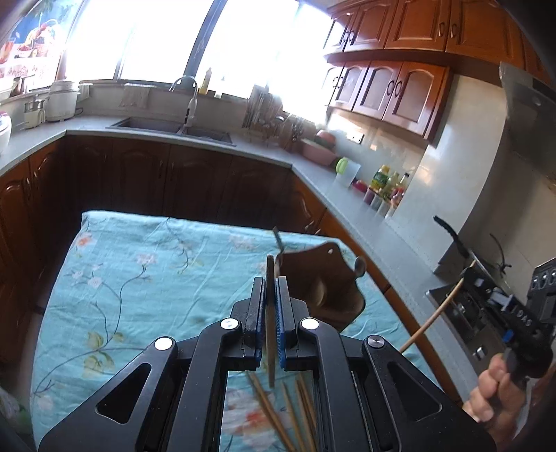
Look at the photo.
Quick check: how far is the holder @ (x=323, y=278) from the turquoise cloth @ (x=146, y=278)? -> 30.9 centimetres
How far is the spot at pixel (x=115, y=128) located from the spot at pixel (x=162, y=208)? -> 57.9 centimetres
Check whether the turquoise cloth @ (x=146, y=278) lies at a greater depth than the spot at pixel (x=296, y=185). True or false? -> False
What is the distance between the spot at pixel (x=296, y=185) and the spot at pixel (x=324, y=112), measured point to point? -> 112.1 centimetres
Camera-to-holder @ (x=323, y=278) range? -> 31.8 centimetres
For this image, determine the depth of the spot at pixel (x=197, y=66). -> 128.1 centimetres
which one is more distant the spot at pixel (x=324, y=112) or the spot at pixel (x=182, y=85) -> The spot at pixel (x=324, y=112)
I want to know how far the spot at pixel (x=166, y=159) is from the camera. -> 102.3 centimetres
